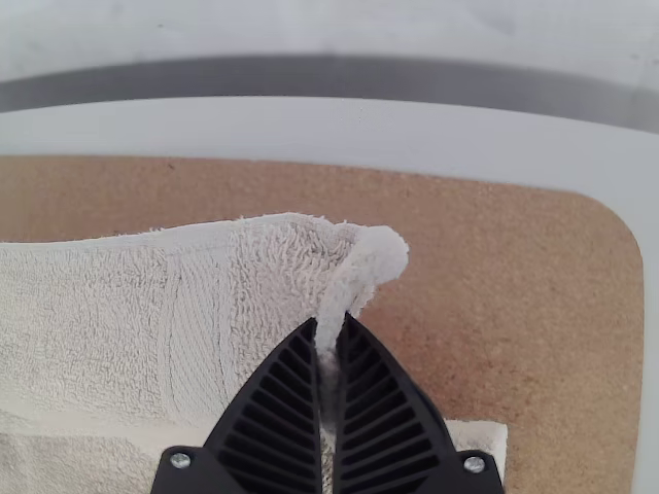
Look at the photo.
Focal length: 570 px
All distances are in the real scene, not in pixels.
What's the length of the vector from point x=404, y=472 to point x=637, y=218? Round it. around 9 in
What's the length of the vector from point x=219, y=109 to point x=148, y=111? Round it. around 2 in
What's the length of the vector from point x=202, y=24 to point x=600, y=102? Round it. around 20 in
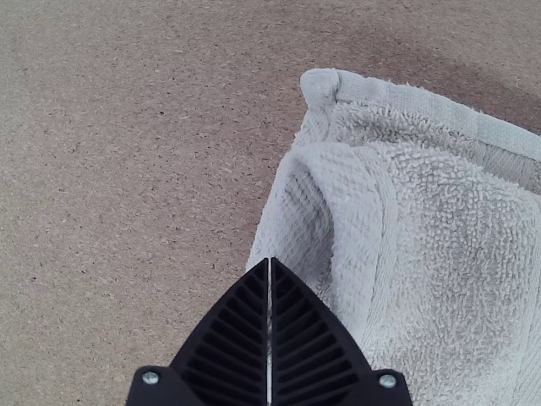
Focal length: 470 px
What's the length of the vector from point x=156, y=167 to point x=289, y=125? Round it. around 2 in
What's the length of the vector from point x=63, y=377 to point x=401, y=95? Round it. around 7 in
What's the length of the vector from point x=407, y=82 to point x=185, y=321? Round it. around 5 in
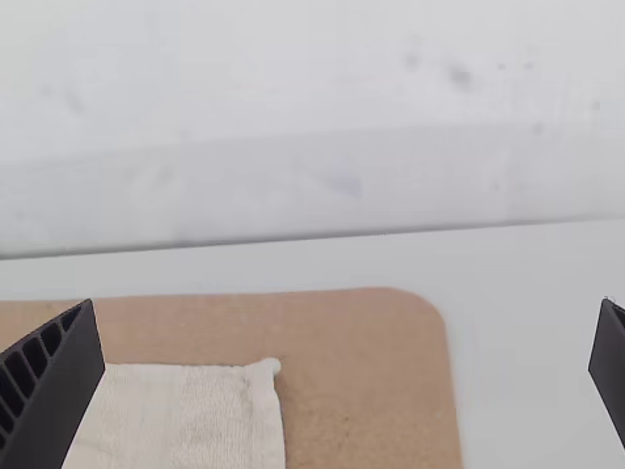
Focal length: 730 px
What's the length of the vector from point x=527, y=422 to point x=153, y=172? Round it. around 22 in
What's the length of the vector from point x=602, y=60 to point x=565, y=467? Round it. around 20 in
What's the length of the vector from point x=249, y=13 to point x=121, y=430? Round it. around 17 in
